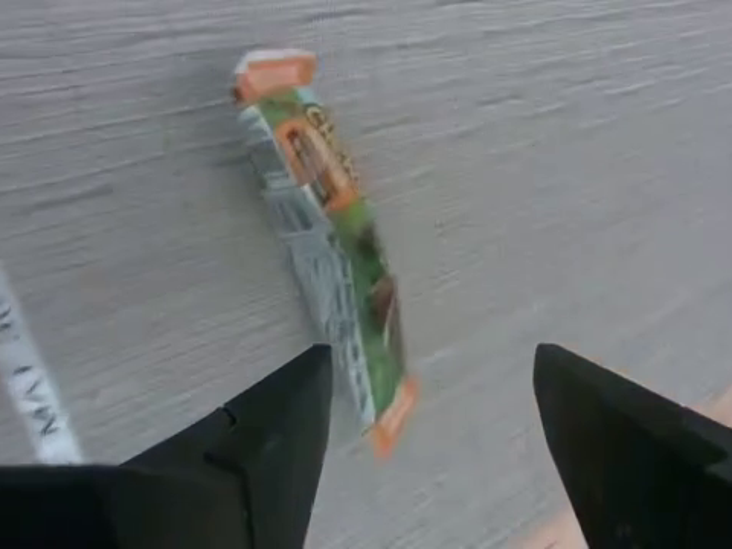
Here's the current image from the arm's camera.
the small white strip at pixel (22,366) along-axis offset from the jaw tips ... 1 inch
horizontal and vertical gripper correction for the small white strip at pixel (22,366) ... 4 inches to the left; 1 inch down
